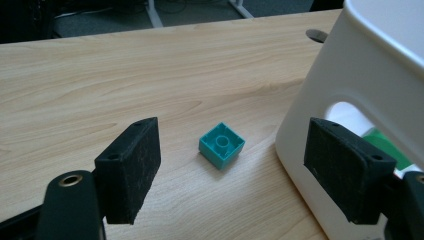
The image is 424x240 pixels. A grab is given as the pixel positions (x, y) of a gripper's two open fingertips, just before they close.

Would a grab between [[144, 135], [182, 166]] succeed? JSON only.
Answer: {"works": false, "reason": "misses"}

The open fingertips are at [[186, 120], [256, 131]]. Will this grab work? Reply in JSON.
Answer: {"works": false, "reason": "slips"}

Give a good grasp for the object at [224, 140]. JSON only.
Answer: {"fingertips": [[181, 144], [258, 155]]}

